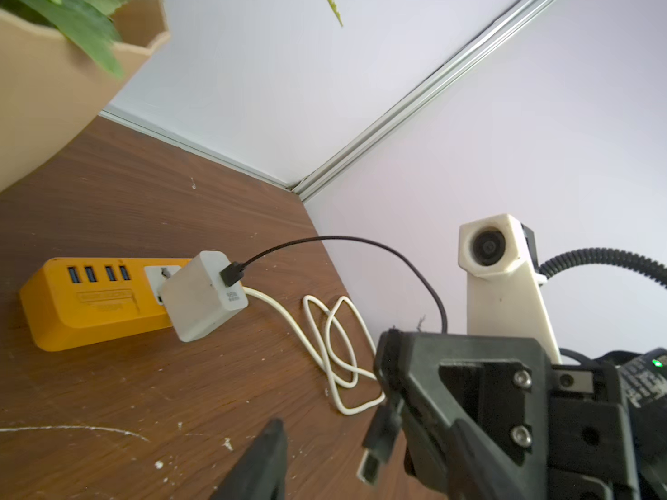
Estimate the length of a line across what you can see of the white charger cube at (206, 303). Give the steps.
Actual span ≈ 5.2 cm
Opposite edges: (182, 267), (221, 324)
Apparent span = √((221 − 182)² + (324 − 267)²) = 69 px
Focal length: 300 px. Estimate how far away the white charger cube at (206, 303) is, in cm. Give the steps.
Depth = focal length × actual span ÷ apparent span = 300 × 5.2 ÷ 69 = 22.6 cm
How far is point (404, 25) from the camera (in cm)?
47.0
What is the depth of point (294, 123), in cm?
53.5
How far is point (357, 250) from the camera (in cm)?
66.2
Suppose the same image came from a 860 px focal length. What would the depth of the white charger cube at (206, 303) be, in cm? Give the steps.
Depth = focal length × actual span ÷ apparent span = 860 × 5.2 ÷ 69 = 64.8 cm
